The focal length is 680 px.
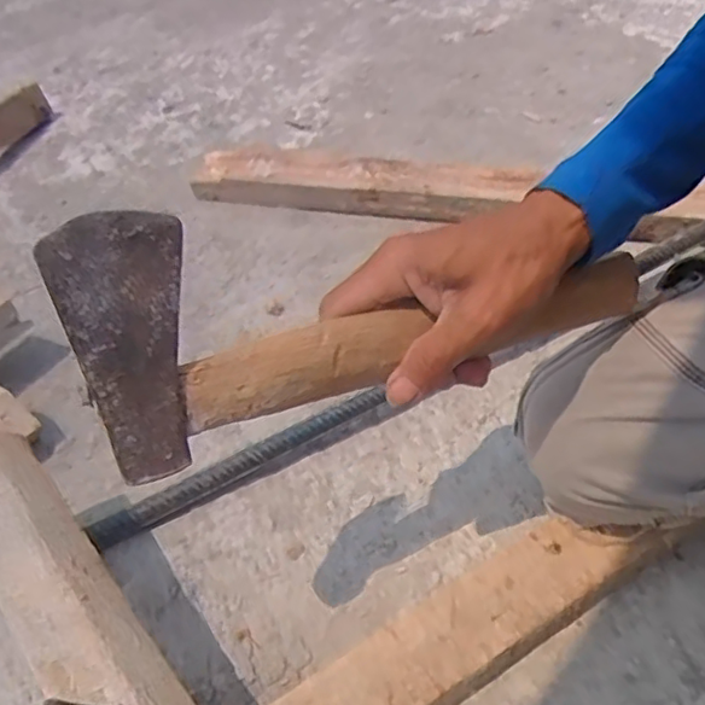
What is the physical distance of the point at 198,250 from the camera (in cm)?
78.0

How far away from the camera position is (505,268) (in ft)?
1.106

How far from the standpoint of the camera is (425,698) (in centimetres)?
40.6

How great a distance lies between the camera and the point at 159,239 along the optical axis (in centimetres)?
29.3

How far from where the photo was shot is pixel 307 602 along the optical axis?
49.1 centimetres

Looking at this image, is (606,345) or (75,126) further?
(75,126)

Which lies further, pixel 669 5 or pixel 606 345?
pixel 669 5

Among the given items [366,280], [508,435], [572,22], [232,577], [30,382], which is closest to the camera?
[366,280]

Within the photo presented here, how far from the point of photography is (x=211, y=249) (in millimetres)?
786

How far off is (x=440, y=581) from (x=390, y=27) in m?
1.020

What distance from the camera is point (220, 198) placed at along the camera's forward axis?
0.859 metres

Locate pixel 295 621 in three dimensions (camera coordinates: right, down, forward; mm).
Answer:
(-40, 189, 480)

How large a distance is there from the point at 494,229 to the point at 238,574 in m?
0.321

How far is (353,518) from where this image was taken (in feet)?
1.770

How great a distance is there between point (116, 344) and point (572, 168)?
9.70 inches

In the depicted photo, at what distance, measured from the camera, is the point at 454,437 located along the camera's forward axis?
1.922 feet

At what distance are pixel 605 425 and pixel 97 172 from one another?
2.565 feet

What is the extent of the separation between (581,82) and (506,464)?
0.718 m

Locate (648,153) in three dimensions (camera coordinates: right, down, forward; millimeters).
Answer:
(150, -101, 346)

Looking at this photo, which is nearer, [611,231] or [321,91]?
[611,231]

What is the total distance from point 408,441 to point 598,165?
30.3 cm

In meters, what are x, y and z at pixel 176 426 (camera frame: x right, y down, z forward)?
(-0.080, 0.034, 0.309)

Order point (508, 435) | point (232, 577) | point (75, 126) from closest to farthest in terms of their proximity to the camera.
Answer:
point (232, 577) → point (508, 435) → point (75, 126)
